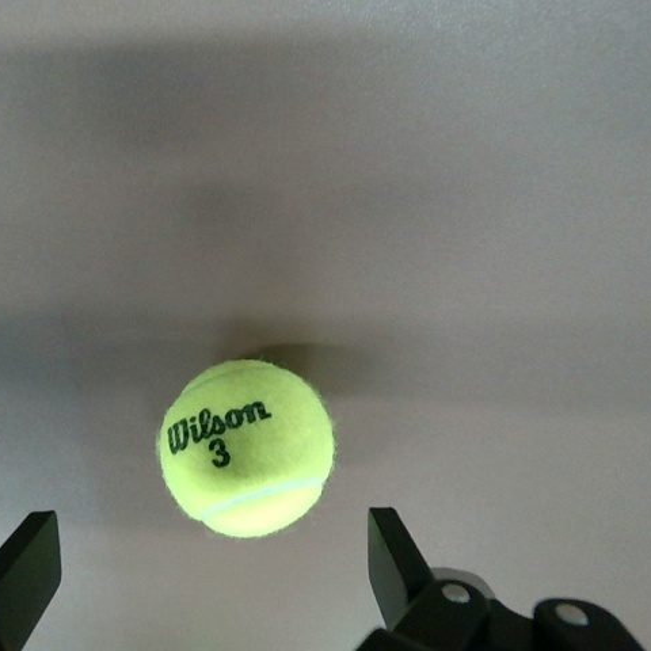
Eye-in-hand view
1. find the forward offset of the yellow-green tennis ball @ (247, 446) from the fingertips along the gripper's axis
approximately 18 millimeters
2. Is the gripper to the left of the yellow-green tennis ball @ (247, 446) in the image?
yes
